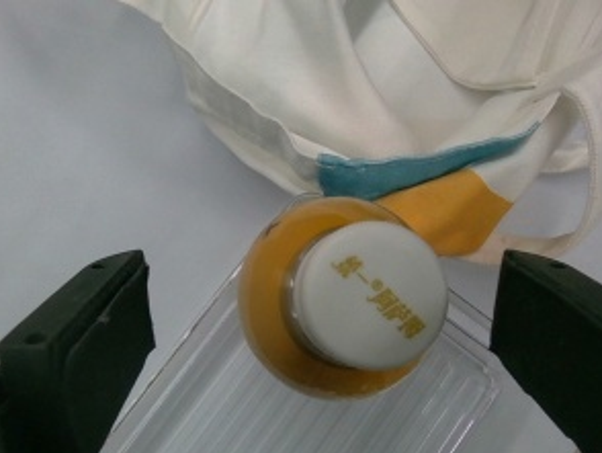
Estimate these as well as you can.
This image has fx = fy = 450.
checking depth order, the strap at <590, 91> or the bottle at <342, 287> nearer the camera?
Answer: The bottle
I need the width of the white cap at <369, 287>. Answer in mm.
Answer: ~31mm
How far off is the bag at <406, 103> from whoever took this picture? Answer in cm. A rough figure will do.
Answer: ~27cm
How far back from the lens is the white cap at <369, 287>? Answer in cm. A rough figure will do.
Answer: ~9cm
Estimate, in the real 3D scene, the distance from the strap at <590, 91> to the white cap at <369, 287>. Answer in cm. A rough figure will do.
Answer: ~15cm
